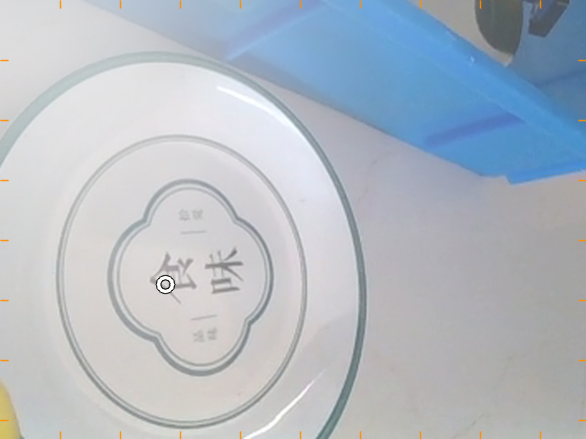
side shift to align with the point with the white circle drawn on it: left by 66 millimetres
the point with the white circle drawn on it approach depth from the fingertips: 138 millimetres
